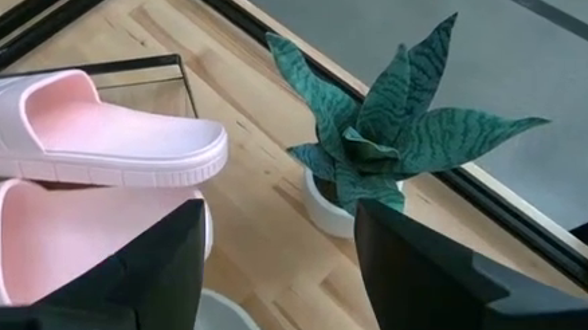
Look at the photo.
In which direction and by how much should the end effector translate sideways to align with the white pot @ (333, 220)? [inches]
3.1 inches to the right
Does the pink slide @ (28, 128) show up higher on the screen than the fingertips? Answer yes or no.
yes
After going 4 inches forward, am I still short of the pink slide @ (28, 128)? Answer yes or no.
yes
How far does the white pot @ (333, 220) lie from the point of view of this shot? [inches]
approximately 17.3 inches
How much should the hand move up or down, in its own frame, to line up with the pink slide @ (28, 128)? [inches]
1.6 inches down
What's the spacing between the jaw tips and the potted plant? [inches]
approximately 11.1 inches
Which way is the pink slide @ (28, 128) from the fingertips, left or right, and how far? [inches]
6.2 inches to the left
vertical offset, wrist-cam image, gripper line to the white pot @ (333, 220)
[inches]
6.8 inches down
